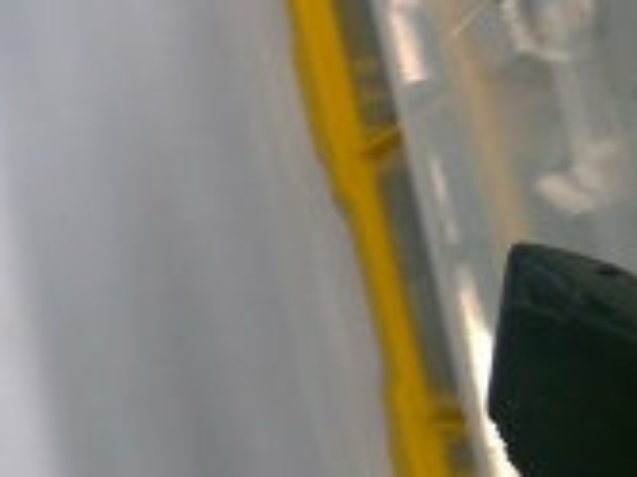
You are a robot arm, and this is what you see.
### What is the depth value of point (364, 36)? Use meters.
Approximately 0.374 m

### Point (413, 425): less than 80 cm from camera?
Yes

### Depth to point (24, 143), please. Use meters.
Approximately 0.355 m

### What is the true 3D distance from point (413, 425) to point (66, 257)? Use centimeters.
Approximately 16.6 cm

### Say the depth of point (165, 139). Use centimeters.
Approximately 37.9 cm

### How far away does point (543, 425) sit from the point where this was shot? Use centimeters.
Approximately 9.7 cm

